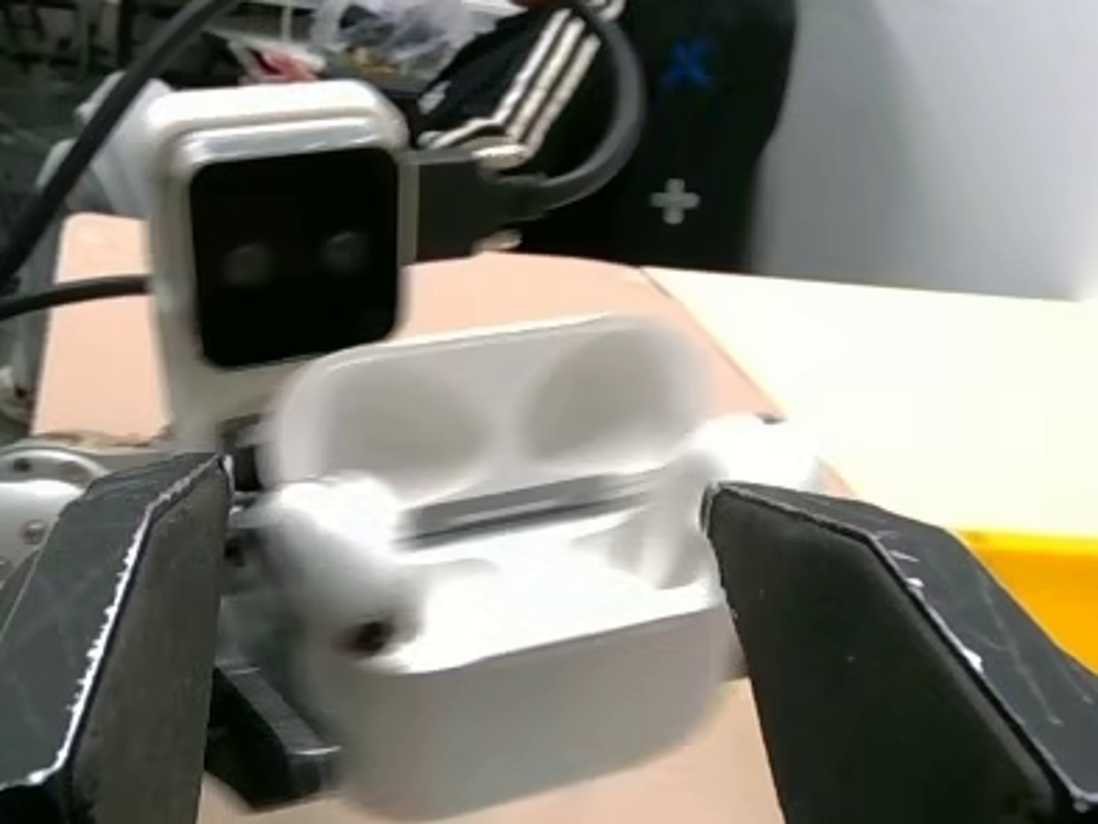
Query: Check whether the width of the earbud at (333, 532) is under 3.6 centimeters. (yes/no)
Result: Yes.
